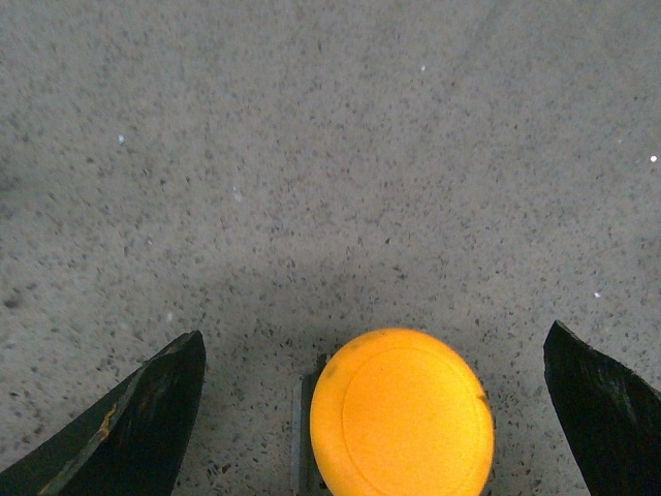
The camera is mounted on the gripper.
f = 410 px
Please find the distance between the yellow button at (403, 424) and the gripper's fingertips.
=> 0.027 m.
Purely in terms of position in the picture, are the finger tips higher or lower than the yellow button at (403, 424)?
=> Higher.
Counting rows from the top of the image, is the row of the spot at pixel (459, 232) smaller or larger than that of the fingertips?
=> Smaller.
